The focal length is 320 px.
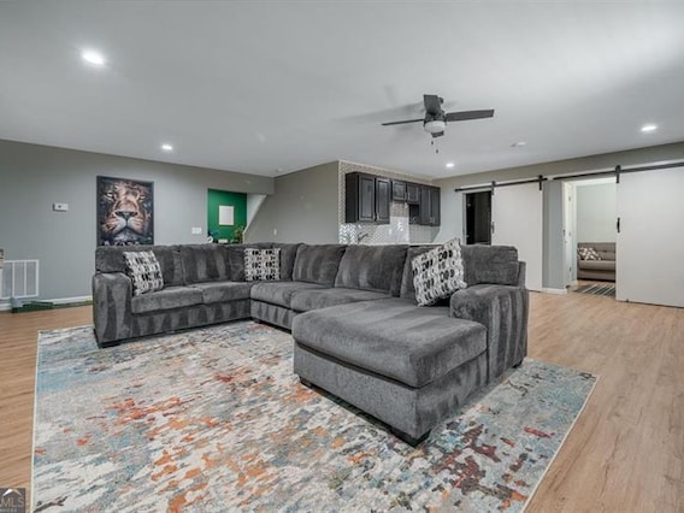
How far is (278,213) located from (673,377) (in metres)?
6.82

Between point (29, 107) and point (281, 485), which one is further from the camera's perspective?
point (29, 107)

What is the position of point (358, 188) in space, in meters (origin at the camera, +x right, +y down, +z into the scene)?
(0.30, -1.28, 5.99)

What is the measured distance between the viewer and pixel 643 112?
369 cm

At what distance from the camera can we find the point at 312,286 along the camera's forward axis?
3666mm

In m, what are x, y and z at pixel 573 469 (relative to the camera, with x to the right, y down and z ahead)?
(1.01, 0.93, 1.42)

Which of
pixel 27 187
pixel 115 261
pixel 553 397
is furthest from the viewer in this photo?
pixel 27 187

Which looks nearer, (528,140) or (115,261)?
(115,261)

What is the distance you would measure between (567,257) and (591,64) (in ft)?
16.3

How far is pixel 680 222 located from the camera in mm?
4820

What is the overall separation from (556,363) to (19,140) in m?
7.18

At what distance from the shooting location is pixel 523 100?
11.0 ft

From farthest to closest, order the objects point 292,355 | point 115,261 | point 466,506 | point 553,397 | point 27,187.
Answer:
point 27,187
point 115,261
point 292,355
point 553,397
point 466,506

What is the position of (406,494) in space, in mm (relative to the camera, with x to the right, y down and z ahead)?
(249, 925, 1248)

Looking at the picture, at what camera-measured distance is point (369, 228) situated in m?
6.88

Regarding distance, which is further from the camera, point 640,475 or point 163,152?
point 163,152

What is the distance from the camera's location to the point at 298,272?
4064 millimetres

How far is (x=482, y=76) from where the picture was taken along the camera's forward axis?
2847 millimetres

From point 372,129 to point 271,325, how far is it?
9.26ft

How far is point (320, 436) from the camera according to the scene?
161cm

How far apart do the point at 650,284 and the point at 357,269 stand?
4988 mm

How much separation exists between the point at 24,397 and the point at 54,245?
157 inches

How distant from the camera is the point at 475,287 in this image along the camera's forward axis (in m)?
2.32
